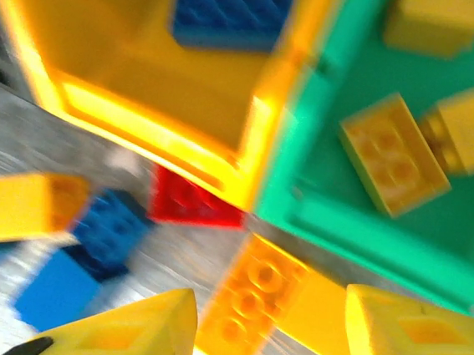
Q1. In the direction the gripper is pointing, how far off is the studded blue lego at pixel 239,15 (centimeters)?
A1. 11.7 cm

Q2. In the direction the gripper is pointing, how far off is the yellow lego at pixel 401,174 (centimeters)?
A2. 7.1 cm

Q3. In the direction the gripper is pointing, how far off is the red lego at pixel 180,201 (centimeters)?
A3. 7.6 cm

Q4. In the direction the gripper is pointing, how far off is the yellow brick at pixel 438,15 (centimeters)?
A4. 9.5 cm

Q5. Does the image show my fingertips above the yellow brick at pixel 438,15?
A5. No

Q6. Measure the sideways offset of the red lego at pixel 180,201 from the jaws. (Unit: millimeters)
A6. Left: 45 mm

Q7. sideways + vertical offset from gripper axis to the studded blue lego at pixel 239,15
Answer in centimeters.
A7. Left: 1.5 cm / up: 7.7 cm

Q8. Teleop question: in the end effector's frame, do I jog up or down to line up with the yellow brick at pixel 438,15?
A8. Up

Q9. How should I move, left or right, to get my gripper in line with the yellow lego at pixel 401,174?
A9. Right

